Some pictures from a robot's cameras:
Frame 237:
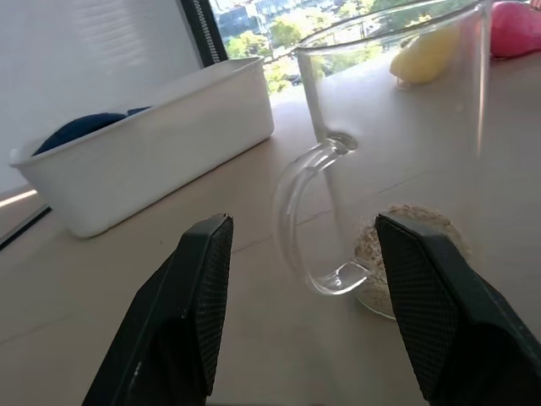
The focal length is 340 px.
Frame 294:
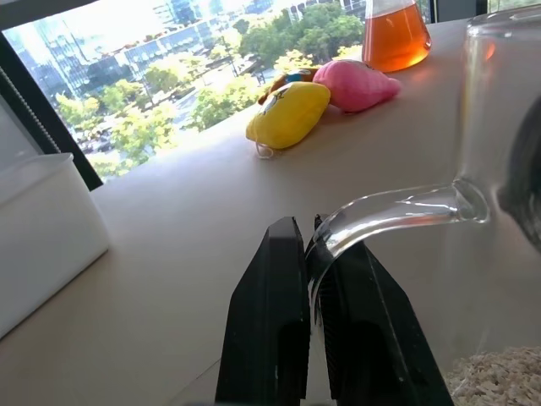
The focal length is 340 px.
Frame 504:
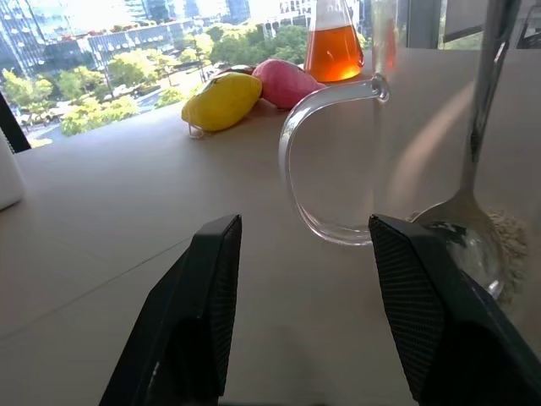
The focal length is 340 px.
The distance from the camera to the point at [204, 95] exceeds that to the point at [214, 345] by 29cm.
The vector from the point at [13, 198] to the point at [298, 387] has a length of 32cm.
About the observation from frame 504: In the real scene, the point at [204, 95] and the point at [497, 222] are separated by 29cm, point to point.
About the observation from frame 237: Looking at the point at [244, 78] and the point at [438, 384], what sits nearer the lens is the point at [438, 384].
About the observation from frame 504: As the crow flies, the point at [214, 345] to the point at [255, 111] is 38cm.
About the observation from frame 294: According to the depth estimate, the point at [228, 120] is 54cm from the camera.
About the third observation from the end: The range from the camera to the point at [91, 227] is 28cm.
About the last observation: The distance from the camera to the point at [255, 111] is 41cm.
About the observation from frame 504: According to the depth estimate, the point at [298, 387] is 10cm from the camera.
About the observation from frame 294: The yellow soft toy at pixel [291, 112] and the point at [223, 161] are 10cm apart.
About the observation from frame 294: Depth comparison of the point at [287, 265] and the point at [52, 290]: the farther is the point at [52, 290].
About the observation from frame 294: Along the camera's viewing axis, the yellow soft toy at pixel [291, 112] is 36cm out.
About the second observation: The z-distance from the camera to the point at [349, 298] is 7cm.
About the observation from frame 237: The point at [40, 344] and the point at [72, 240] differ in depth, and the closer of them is the point at [40, 344].
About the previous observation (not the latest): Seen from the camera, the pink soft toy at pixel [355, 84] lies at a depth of 37cm.
